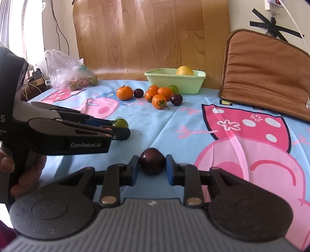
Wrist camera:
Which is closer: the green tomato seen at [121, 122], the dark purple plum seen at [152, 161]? the dark purple plum
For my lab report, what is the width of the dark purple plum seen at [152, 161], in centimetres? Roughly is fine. 3 centimetres
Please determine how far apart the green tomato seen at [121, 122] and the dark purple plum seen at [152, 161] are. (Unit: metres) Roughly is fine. 0.10 metres
